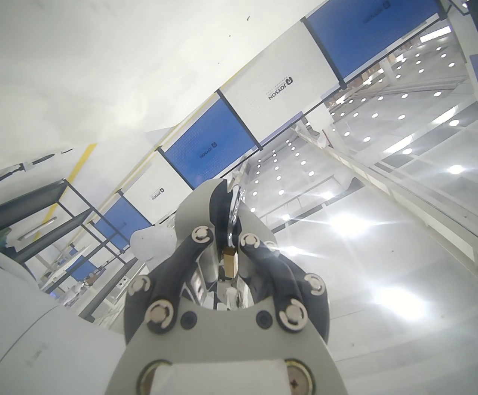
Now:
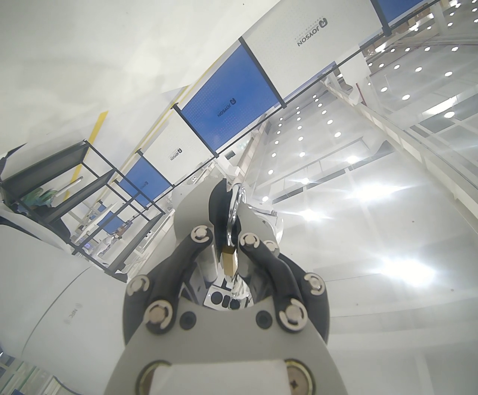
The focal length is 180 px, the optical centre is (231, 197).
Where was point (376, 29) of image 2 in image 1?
[334, 84]
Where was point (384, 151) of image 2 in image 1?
[355, 187]
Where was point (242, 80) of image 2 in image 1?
[222, 127]
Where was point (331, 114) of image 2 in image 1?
[303, 156]
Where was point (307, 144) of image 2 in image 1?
[285, 183]
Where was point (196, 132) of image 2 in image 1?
[179, 172]
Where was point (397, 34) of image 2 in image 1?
[353, 88]
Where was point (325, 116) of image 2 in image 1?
[299, 158]
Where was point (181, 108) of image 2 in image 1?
[165, 150]
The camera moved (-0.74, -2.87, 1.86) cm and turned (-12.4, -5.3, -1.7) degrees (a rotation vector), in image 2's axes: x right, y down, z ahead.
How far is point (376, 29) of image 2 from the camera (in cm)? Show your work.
Same point in image 1: (334, 84)
Lens distortion: too large to triangulate
Depth by eye: about 182.2 cm
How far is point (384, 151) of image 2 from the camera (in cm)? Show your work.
Same point in image 1: (355, 187)
Lens distortion: too large to triangulate
Depth by eye: about 508.7 cm
